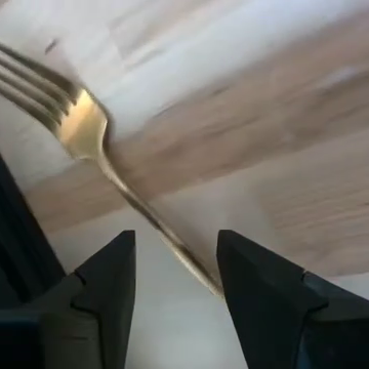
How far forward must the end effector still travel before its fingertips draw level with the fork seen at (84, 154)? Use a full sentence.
Ignoring sideways offset, the fork seen at (84, 154) is ahead of the fingertips along the approach axis by 3.6 cm.
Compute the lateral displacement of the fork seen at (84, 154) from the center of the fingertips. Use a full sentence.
The left-right offset of the fork seen at (84, 154) with respect to the end effector is 3.6 cm to the left.
